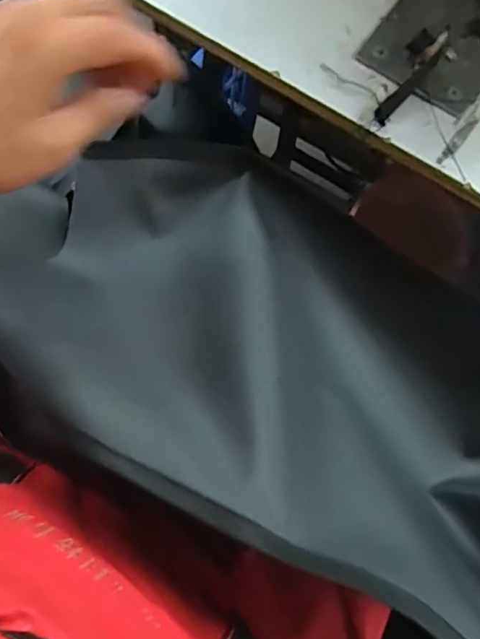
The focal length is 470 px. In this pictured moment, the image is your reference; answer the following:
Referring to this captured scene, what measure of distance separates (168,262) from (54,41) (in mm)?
161

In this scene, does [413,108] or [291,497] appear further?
[413,108]

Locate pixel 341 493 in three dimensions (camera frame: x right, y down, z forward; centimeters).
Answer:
(5.4, 9.7, 25.5)

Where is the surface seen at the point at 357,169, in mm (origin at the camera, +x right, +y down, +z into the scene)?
(240, -308, 1111)

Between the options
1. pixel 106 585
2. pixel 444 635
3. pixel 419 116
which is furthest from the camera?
pixel 419 116

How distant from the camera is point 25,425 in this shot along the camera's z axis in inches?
13.41

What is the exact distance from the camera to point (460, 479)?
0.35m

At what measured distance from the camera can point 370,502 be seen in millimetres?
263

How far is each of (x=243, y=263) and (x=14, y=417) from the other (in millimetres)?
208

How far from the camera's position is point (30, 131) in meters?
0.24

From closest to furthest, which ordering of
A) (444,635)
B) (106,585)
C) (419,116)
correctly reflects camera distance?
(444,635) → (106,585) → (419,116)

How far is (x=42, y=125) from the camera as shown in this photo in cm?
24.1

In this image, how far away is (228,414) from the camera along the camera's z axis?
0.859 ft

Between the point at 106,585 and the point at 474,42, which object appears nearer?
the point at 106,585

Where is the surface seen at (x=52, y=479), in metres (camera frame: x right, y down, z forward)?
(-0.149, 0.127, 0.344)

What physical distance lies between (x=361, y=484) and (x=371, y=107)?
286mm

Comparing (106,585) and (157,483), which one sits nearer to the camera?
(157,483)

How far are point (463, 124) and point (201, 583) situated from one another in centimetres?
39.7

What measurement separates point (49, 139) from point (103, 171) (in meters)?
0.18

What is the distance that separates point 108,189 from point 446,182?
0.27 meters

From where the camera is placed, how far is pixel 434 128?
1.316ft

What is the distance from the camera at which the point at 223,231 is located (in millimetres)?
352

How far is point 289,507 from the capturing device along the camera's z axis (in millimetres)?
234
